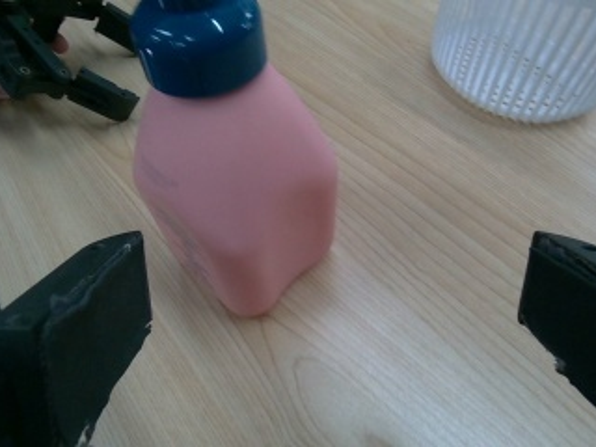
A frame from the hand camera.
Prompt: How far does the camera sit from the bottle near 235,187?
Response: 5.1 inches.

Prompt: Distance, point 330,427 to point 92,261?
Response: 5.1 inches.

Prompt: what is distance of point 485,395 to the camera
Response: 6.7 inches.

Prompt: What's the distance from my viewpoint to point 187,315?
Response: 7.8 inches.

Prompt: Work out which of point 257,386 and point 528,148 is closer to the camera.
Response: Point 257,386.

